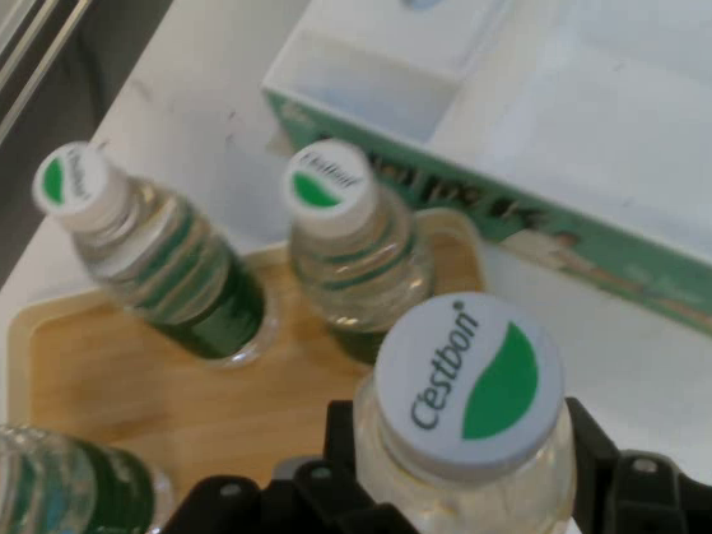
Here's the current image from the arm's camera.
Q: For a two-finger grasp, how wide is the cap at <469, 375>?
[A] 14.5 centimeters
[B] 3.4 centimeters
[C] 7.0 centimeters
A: B
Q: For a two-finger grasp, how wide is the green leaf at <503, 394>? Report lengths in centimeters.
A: 1.0 centimeters
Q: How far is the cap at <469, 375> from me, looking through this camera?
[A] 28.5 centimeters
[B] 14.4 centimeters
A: B
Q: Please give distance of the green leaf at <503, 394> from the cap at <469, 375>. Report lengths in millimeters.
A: 7 millimeters
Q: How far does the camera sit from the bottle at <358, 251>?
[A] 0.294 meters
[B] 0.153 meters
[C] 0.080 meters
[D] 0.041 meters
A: A
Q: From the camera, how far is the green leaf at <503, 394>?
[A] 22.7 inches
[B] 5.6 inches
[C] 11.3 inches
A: B
